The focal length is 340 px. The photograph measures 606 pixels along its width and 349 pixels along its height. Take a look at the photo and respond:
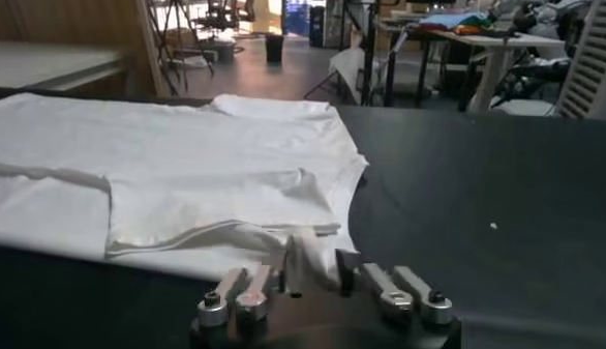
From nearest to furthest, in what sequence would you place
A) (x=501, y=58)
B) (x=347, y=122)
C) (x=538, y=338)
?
1. (x=538, y=338)
2. (x=347, y=122)
3. (x=501, y=58)

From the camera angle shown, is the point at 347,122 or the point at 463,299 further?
the point at 347,122

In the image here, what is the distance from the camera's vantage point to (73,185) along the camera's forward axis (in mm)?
334

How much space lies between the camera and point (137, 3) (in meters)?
1.004

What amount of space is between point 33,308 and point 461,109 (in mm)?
2392

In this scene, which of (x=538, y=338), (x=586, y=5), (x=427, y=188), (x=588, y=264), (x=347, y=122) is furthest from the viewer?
(x=586, y=5)

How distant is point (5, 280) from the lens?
0.770 feet

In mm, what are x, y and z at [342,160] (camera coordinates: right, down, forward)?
(45, -16, 392)

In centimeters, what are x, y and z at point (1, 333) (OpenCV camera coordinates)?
(-18.1, 9.6, 19.8)

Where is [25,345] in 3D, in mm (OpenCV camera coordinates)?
(-161, 99, 192)

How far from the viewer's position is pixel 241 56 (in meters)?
5.413

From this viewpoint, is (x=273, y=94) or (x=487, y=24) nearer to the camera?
(x=487, y=24)

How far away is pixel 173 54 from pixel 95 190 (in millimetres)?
4824

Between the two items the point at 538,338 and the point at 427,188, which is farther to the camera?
the point at 427,188

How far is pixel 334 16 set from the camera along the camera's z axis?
19.820 ft

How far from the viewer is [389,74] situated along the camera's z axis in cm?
210.4

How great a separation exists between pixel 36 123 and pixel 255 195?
0.398 meters

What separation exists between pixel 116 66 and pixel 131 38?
30.8 cm

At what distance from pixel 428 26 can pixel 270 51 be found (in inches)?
153.60

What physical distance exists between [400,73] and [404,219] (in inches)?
158.81

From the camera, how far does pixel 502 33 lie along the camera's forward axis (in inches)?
55.49

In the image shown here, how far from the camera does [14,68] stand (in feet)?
2.789

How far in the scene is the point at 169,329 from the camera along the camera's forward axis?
0.202 metres
